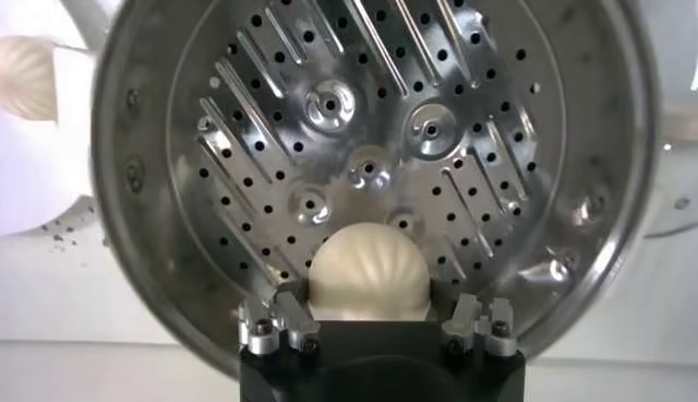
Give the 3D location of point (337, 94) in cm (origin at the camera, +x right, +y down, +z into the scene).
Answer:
(-1.0, -7.2, 23.7)

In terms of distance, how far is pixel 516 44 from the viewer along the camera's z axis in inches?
9.08

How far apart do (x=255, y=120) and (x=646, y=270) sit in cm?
53.1

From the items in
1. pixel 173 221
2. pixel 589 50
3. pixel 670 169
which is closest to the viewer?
pixel 589 50

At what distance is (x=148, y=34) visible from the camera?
17.8 centimetres

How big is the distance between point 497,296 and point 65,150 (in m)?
0.300

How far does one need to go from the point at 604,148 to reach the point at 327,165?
176mm

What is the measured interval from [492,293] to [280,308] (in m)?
0.186

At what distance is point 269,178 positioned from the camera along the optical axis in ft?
0.846

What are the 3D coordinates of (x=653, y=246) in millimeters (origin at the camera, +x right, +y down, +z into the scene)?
(389, 56, 457)

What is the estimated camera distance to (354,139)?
0.248m

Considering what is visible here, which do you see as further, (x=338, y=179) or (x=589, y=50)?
(x=338, y=179)

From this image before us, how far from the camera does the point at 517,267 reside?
0.902 ft

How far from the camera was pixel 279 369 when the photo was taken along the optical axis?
13.2 centimetres

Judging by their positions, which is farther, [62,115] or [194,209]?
[194,209]

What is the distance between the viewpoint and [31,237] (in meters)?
0.427

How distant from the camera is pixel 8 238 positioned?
16.79 inches

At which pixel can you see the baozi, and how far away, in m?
(368,273), 0.228 m
